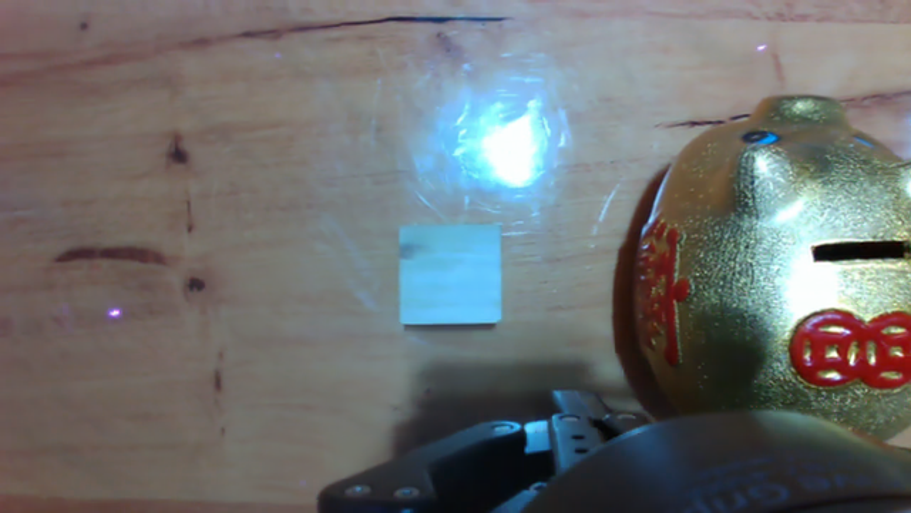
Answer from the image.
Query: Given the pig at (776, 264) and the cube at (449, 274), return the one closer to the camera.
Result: pig
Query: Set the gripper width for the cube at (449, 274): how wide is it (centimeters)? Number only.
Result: 5.0
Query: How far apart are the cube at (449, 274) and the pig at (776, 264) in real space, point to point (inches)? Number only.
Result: 5.6
